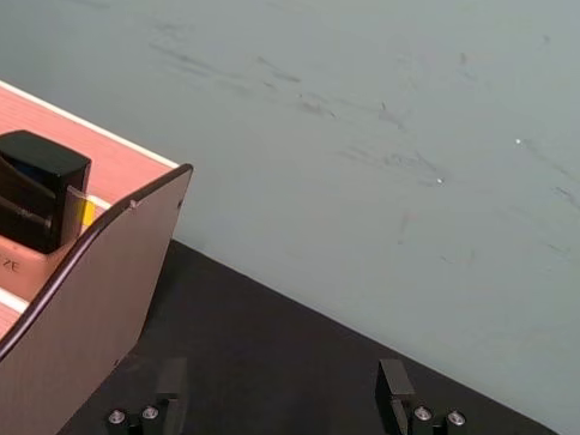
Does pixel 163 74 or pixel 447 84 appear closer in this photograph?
pixel 447 84

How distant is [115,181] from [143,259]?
0.053 meters

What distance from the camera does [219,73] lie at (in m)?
0.403

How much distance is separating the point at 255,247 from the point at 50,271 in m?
0.250

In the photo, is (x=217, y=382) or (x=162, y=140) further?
(x=162, y=140)

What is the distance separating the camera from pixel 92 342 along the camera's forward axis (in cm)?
23.2

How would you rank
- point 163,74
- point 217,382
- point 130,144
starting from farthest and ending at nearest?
point 163,74 > point 217,382 > point 130,144

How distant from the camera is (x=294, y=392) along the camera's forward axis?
33.5 cm

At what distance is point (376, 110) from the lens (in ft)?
1.259

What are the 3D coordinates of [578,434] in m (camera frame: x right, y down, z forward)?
(0.259, 0.196, 0.435)

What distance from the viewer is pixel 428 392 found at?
39.3cm

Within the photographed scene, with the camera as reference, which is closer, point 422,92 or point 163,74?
point 422,92

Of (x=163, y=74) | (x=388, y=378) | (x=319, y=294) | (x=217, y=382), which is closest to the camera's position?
(x=388, y=378)

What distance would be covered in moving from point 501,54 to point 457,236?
144 mm

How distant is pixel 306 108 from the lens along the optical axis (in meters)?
0.396

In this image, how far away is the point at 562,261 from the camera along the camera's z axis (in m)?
0.389

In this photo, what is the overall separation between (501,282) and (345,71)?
218 millimetres

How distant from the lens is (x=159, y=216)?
24.6cm

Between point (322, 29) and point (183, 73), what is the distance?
0.414ft

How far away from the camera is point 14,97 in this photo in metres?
0.269

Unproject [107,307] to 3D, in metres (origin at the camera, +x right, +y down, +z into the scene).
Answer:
(-0.092, 0.045, 0.230)

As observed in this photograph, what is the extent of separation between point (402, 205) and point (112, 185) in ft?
0.781

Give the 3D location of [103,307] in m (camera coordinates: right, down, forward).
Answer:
(-0.091, 0.044, 0.225)
